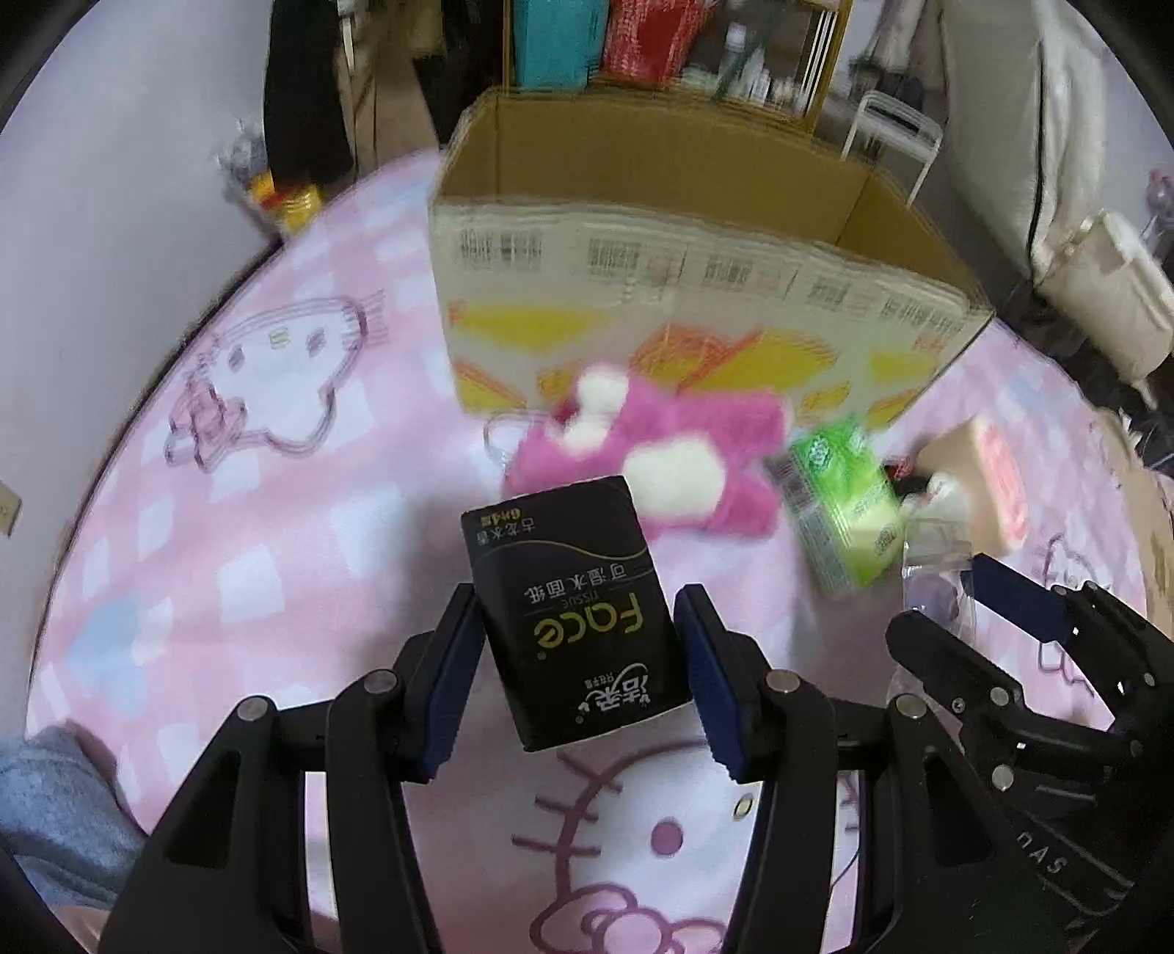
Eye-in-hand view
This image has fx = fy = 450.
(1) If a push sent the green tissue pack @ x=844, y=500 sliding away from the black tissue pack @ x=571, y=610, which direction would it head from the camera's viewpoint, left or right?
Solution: right
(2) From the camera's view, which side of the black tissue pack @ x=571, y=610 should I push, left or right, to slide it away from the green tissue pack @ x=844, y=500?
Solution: right
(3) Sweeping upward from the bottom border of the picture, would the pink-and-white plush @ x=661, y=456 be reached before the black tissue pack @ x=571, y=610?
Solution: no
